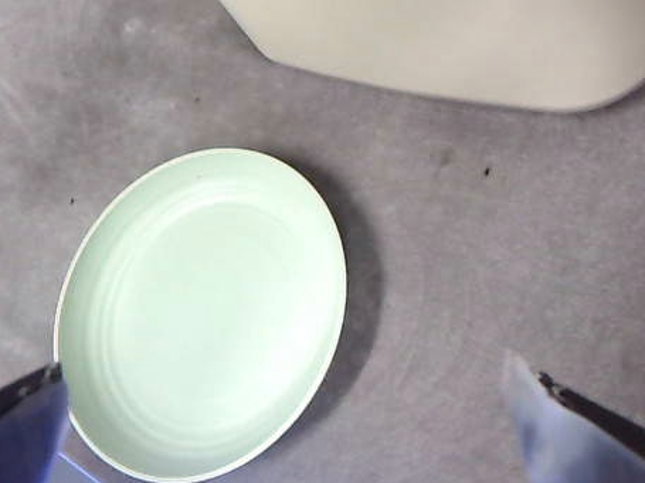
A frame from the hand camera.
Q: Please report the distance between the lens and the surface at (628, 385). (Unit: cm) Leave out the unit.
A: 29.1
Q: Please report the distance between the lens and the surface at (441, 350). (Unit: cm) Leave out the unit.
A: 32.7
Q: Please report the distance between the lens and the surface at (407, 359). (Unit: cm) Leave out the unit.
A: 33.3
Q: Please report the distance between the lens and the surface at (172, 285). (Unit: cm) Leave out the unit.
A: 40.4
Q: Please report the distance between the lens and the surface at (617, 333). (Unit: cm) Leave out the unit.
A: 30.0
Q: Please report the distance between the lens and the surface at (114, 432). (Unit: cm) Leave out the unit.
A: 37.4
